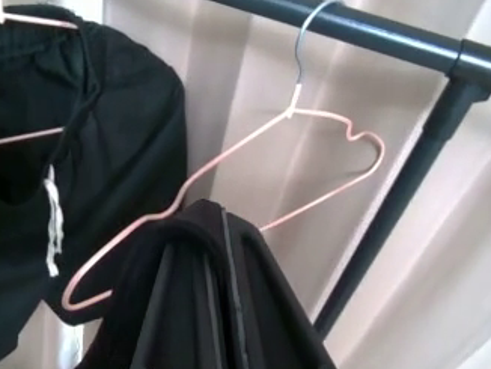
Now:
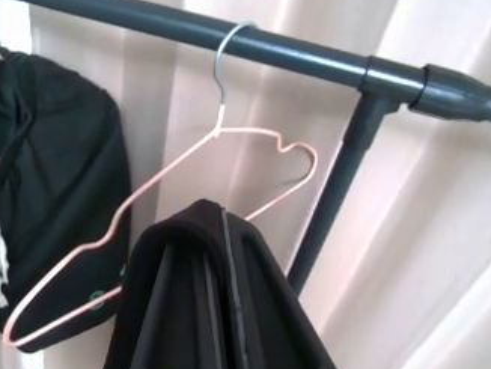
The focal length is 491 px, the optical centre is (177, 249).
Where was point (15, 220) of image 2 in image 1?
[74, 191]
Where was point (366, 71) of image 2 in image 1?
[459, 55]
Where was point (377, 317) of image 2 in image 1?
[428, 320]
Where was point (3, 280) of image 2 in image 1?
[57, 250]
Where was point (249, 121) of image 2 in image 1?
[315, 107]
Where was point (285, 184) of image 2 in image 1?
[347, 175]
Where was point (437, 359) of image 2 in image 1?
out of view
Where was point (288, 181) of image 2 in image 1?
[350, 172]
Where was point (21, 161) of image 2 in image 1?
[85, 133]
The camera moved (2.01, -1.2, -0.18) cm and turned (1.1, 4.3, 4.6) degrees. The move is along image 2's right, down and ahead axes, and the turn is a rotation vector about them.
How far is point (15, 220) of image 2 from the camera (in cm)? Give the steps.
Same point in image 1: (74, 191)
Lens distortion: small
Corrected for the turn = (74, 191) rotated by (-1.1, -4.3, -4.6) degrees = (31, 210)
Disparity in x = 31 - 15 = 16 px
Pixels from centre = 31 - 177 = -146 px
Depth = (focal length * move right - pixels from centre * move ahead) / disparity = (491 * 2.01 - (-146) * (-0.18)) / 16 = (986.91 - 26.28) / 16 = 960.63 / 16 = 60.0 cm
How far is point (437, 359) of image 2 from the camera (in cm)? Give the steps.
Same point in image 1: out of view, so can't triangulate
Depth by eye ≈ 77.8 cm
